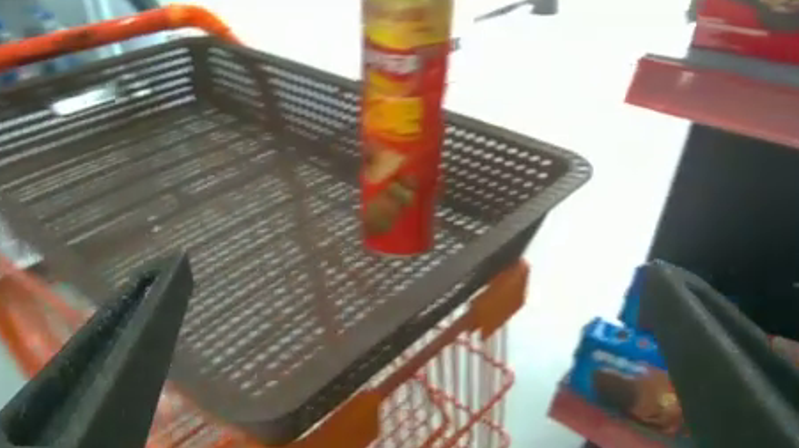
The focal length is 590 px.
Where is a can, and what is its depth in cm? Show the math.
Location: (406, 117)
Endpoints: (362, 119), (443, 119)
Size in the image = 443 − 362 = 81 px
Physical size ≈ 5.7 cm
Depth = focal length × physical size ÷ size in the image = 590 × 5.7 ÷ 81 = 41.5 cm
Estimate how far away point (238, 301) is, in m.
0.465
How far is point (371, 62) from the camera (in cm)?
38.2
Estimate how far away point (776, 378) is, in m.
0.094
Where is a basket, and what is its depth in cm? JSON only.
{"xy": [158, 215], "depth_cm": 54.9}
